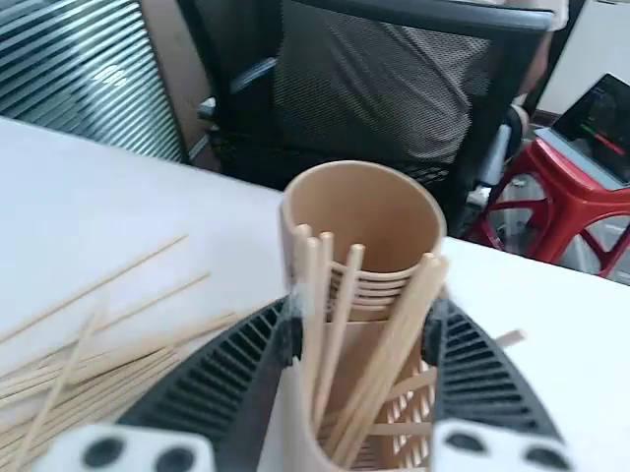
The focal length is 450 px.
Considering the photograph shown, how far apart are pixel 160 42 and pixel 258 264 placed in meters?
0.784

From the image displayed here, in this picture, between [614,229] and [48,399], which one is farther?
[614,229]

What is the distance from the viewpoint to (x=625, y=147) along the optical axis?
1010 millimetres

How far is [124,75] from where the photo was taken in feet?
3.187

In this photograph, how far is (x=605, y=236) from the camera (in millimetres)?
1412

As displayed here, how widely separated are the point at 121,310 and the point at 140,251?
0.211 feet

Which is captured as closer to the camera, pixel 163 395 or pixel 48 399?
pixel 163 395

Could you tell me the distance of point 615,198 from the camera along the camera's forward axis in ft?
3.246

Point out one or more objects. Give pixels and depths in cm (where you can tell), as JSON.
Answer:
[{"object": "cups", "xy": [360, 221]}, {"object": "black chair", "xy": [393, 89]}, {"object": "basket", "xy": [413, 417]}, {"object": "red stool", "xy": [562, 197], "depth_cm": 103.7}]

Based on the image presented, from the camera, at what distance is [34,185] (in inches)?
18.74

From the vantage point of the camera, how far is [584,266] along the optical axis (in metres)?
1.368

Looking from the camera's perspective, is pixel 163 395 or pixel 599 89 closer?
pixel 163 395

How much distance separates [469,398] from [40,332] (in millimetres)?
381

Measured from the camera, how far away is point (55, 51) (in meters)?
0.806

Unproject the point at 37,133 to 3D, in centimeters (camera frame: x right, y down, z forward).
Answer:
(-32.1, -11.4, 53.0)

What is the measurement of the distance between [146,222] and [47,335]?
135 mm

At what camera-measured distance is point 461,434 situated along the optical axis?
77mm

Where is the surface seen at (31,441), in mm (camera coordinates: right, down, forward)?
(-187, 142, 300)
